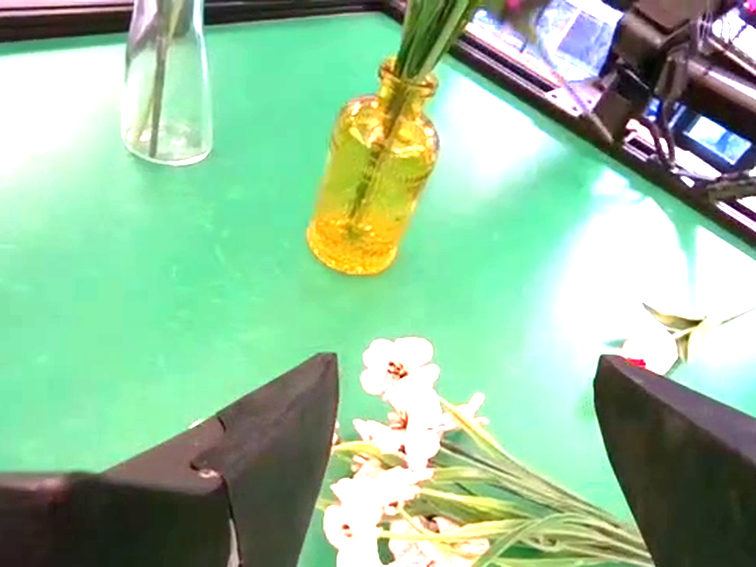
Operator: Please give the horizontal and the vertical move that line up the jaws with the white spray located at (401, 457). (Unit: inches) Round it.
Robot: left by 0 in, down by 3 in
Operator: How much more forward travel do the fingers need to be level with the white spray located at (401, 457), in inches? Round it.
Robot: around 3 in
